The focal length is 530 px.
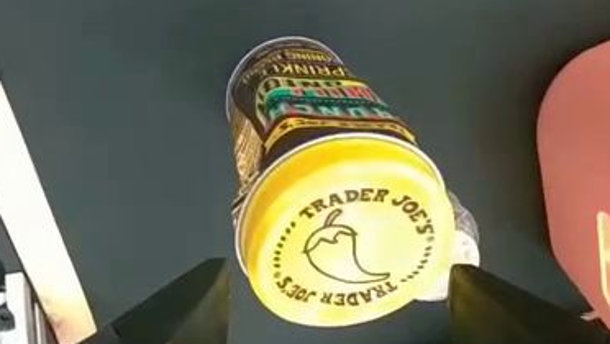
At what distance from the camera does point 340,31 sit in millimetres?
205

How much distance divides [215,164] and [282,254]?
0.350ft

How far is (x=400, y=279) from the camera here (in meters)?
0.127

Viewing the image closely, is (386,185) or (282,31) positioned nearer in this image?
(386,185)

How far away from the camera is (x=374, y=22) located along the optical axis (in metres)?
0.206

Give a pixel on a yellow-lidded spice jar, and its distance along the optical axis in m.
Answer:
[340, 251], 0.119 m

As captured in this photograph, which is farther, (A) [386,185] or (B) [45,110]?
(B) [45,110]

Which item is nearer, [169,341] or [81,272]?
[169,341]

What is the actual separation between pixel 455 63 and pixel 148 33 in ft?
0.397

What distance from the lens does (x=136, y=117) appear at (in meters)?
0.201

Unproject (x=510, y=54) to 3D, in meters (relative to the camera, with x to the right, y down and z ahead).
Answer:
(0.085, -0.049, 0.224)

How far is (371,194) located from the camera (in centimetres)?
11.4

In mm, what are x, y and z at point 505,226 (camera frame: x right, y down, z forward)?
(98, 27, 260)

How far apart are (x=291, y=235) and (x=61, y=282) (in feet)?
0.499

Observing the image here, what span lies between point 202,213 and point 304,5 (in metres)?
0.093

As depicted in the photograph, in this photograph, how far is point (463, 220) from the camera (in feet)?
0.614

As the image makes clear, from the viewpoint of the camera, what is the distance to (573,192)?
0.694 feet

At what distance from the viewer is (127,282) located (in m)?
0.229
